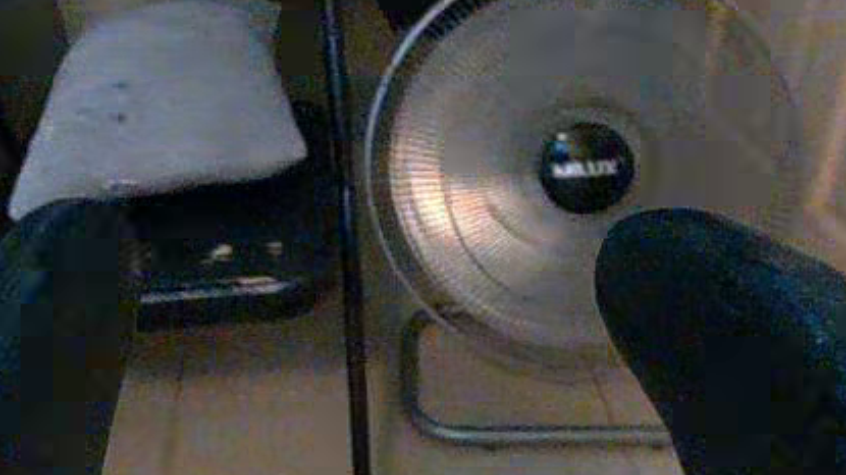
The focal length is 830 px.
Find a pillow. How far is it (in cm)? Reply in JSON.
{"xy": [166, 100], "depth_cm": 81.4}
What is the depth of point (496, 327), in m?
0.885
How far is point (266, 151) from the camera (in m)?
0.780
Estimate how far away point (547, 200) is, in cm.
86.0
